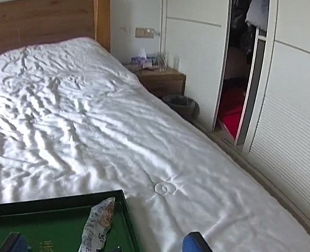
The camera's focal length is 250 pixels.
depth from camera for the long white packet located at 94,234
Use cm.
37 cm
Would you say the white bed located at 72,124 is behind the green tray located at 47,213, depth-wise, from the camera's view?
yep
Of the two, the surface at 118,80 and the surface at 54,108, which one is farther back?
the surface at 118,80
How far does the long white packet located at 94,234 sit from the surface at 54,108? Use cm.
58 cm
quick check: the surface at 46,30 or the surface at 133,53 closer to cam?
the surface at 46,30
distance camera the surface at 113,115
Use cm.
80 cm
